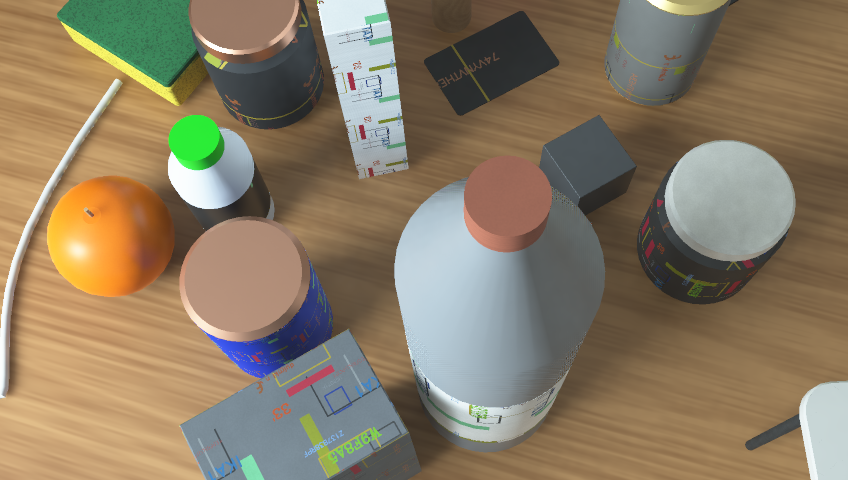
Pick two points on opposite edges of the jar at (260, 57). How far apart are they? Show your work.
Physical span ≈ 7.2 cm
Edge pixels: (208, 71), (315, 43)
Span in the image = √((315 - 208)² + (71 - 43)²) = 111 px
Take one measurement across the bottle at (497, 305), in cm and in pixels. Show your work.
Physical span ≈ 8.3 cm
Edge pixels: (396, 255), (579, 346)
Span in the image = √((579 - 396)² + (346 - 255)²) = 204 px
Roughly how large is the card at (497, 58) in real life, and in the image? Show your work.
Physical span ≈ 8.5 cm
Edge pixels: (440, 88), (541, 36)
Span in the image = √((541 - 440)² + (88 - 36)²) = 114 px
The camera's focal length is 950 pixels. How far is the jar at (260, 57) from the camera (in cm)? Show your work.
Distance = focal length · physical span / span in the image = 950 · 7.2 / 111 = 61.6 cm
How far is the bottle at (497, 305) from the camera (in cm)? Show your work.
Distance = focal length · physical span / span in the image = 950 · 8.3 / 204 = 38.7 cm
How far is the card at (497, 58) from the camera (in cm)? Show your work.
Distance = focal length · physical span / span in the image = 950 · 8.5 / 114 = 70.8 cm
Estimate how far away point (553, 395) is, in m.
0.497
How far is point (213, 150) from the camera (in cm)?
55.1
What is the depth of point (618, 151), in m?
0.621
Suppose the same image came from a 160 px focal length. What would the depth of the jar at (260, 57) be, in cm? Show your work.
Distance = focal length · physical span / span in the image = 160 · 7.2 / 111 = 10.4 cm
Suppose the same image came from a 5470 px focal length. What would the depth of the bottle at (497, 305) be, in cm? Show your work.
Distance = focal length · physical span / span in the image = 5470 · 8.3 / 204 = 222.6 cm
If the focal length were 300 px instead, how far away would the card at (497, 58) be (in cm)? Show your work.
Distance = focal length · physical span / span in the image = 300 · 8.5 / 114 = 22.4 cm
